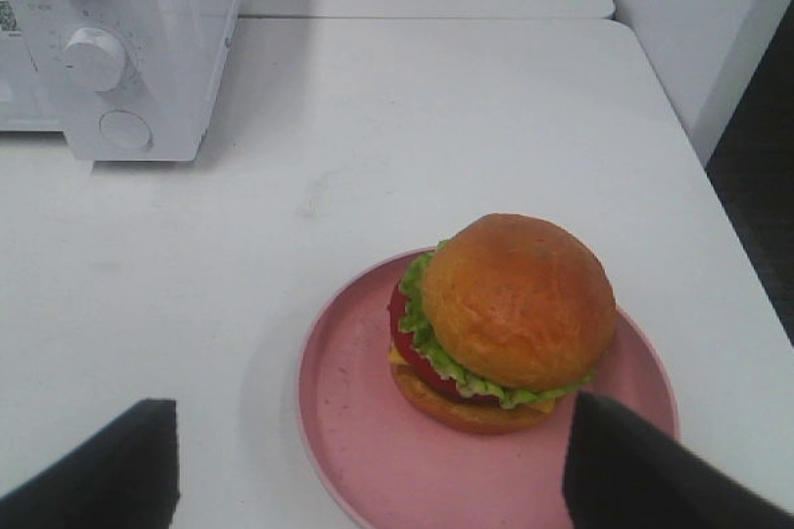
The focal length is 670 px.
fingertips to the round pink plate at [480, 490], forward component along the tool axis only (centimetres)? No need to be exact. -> 19 centimetres in the pointing direction.
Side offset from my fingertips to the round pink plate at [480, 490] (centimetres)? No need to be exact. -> 6 centimetres to the right.
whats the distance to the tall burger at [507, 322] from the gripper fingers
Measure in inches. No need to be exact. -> That's about 8 inches.
